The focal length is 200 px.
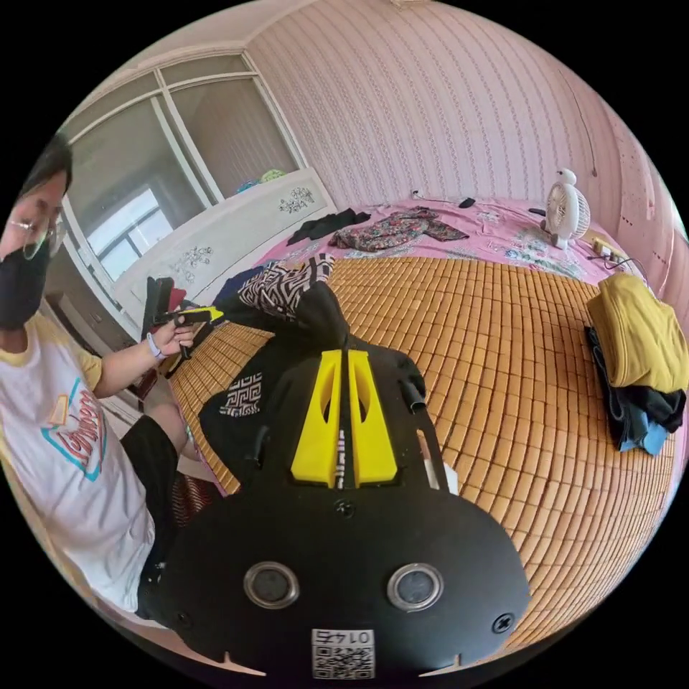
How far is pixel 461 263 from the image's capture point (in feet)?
1.608

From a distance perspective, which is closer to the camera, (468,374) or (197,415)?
(468,374)

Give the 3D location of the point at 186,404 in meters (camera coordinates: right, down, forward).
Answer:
(-0.491, 0.162, 0.491)

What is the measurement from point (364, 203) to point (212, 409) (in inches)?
70.99

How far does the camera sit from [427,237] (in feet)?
2.170

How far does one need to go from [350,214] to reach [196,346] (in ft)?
4.031

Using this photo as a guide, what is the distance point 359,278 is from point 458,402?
474 mm

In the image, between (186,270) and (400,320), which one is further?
(186,270)

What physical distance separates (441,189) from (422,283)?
4.043 feet

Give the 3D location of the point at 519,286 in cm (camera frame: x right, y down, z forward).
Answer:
(41.5, -15.5, 36.1)

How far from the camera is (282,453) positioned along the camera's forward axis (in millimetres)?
62

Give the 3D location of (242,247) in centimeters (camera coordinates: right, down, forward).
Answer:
(-68.5, -68.9, 113.0)

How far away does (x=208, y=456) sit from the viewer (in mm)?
339

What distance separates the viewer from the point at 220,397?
43.2cm

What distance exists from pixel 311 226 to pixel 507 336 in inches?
53.93

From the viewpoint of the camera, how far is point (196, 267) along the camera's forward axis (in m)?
0.952

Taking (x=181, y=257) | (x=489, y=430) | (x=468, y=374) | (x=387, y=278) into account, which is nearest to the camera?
(x=489, y=430)

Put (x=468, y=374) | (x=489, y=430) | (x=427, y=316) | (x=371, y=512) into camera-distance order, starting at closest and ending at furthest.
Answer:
(x=371, y=512) → (x=489, y=430) → (x=468, y=374) → (x=427, y=316)

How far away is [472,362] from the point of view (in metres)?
0.296

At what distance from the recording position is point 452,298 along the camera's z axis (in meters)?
0.412

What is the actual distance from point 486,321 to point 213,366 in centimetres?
74.5

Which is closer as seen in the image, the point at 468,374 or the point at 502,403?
the point at 502,403

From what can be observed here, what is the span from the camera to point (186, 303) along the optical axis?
0.687 m
